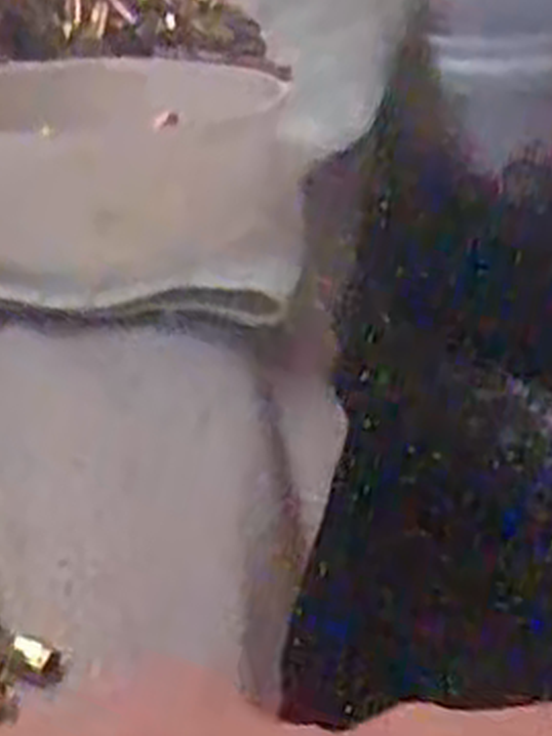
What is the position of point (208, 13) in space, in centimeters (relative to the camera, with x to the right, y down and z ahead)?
(-3.9, -20.2, 71.4)

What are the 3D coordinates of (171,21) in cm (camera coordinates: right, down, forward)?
(-5.8, -19.2, 69.4)

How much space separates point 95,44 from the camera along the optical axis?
63.5cm

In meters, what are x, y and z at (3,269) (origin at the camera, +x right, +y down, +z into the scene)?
(-0.097, -0.035, 0.441)

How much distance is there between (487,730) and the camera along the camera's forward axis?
27.4 cm

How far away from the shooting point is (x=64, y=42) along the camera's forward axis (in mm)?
624

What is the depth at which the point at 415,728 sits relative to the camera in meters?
0.276

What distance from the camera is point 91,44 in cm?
63.6

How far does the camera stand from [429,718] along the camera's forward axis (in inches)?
10.84

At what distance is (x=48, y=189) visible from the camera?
16.84 inches

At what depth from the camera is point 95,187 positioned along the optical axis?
0.432m

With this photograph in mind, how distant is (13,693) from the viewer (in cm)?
31.1
